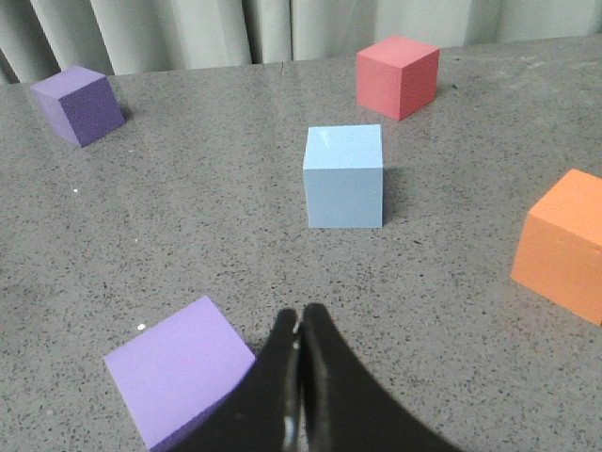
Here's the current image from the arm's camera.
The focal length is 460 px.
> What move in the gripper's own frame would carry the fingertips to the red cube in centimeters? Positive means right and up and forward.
(9.3, 4.6, 38.3)
